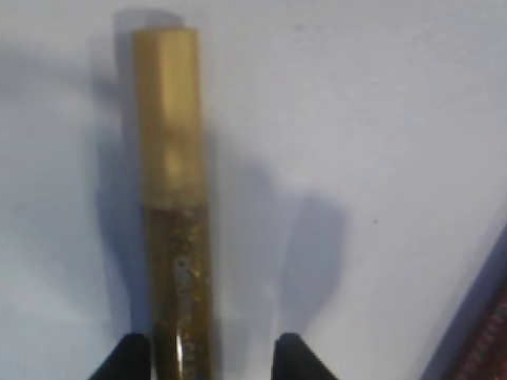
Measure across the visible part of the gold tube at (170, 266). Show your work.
Real size: about 1.3 cm
Edge pixels: (149, 268), (209, 264)
Size in the image = sqrt((209 - 149)^2 + (268 - 264)^2) = 60 px
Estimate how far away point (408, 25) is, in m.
0.102
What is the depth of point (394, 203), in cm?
11.7
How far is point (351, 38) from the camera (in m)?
0.102
